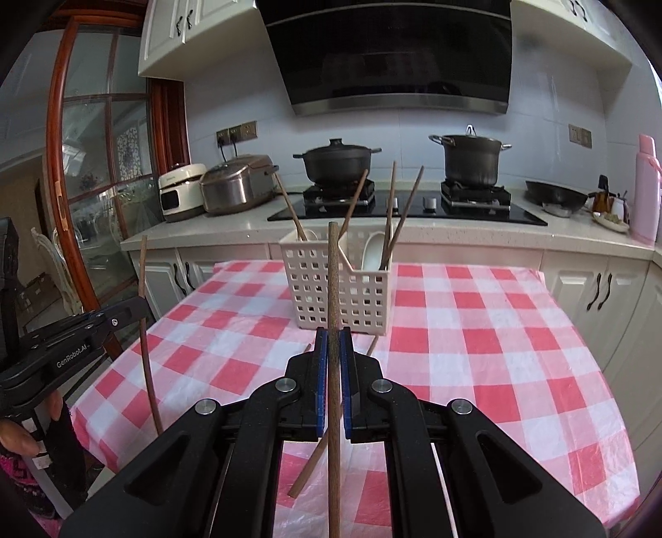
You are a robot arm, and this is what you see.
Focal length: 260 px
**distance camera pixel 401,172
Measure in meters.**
1.035m

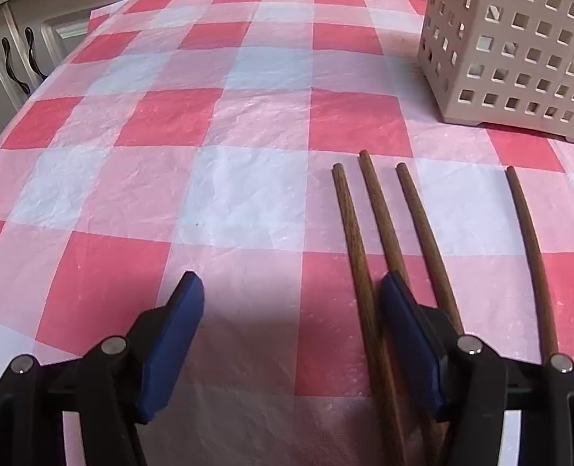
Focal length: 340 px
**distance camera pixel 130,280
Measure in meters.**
0.131m

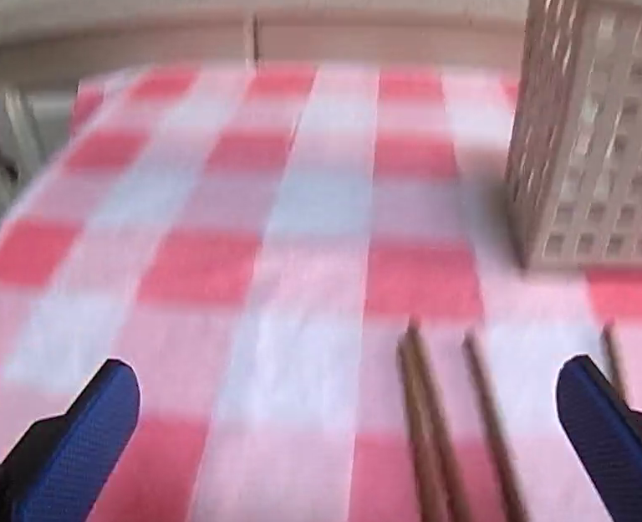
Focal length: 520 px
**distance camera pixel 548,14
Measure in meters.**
0.192m

